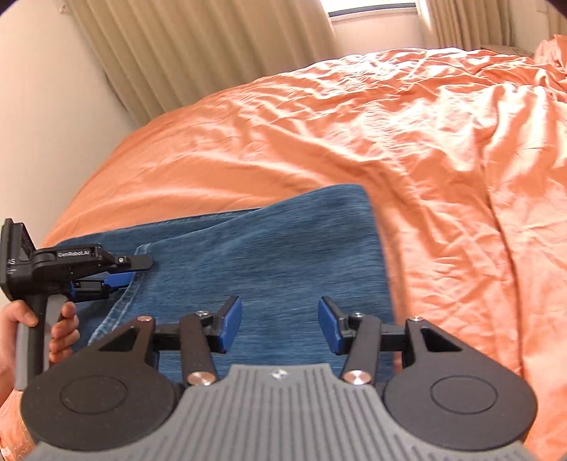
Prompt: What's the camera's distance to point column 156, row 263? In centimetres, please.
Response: Approx. 31.2 cm

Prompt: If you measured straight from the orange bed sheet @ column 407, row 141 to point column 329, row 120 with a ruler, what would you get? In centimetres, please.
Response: Approx. 16.4 cm

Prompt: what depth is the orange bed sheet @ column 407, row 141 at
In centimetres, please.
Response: Approx. 30.8 cm

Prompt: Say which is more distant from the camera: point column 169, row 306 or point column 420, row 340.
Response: Point column 169, row 306

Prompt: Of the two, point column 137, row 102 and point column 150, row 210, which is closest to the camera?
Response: Point column 150, row 210

